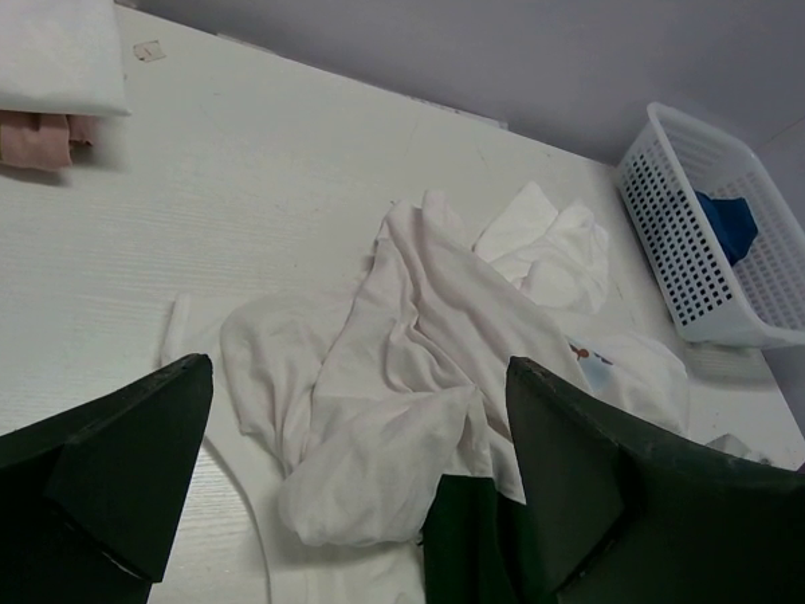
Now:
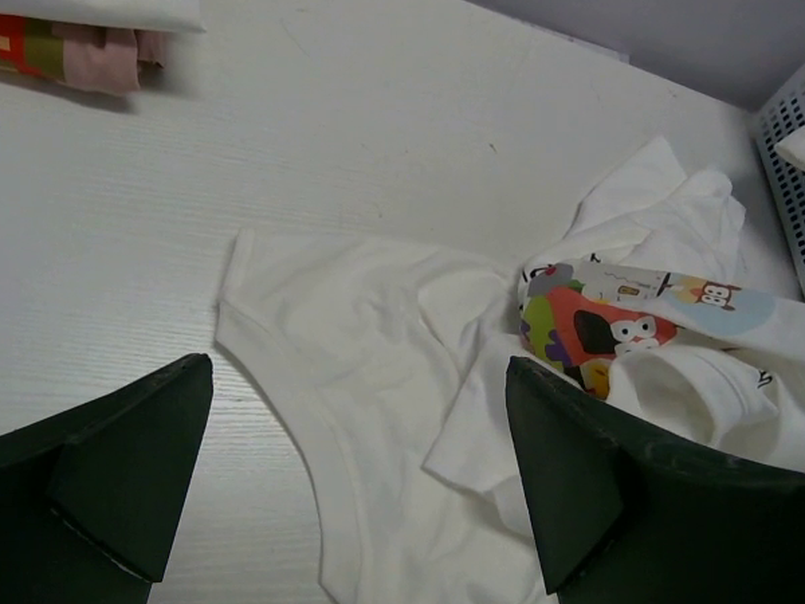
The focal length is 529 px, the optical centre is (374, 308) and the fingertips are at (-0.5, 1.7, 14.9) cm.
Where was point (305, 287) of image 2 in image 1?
[237, 337]
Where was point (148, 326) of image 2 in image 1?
[91, 380]
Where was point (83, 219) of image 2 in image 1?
[22, 282]
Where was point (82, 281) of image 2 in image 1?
[24, 339]
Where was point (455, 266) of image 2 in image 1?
[369, 310]
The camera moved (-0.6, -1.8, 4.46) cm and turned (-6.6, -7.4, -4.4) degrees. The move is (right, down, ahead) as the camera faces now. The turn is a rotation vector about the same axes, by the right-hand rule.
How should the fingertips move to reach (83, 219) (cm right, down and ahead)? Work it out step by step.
In image 1: (22, 282)
Lens distortion: small, but there's too little parallax to triangulate reliably
Estimated depth: about 30.9 cm
Right of the camera: about -17.2 cm
Down from the camera: about -5.3 cm
Offset = (right, down, depth) - fingertips = (-17.2, -5.3, 30.9) - (-0.5, 1.7, 14.9) = (-16.7, -7.0, 16.0) cm
Between the fingers? no
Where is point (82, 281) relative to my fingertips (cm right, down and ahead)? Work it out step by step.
In image 1: (24, 339)
Lens distortion: too large to triangulate
Estimated depth: about 29.8 cm
Right of the camera: about -16.7 cm
Down from the camera: about -1.6 cm
Offset = (right, down, depth) - fingertips = (-16.7, -1.6, 29.8) - (-0.5, 1.7, 14.9) = (-16.2, -3.3, 14.9) cm
Between the fingers? no
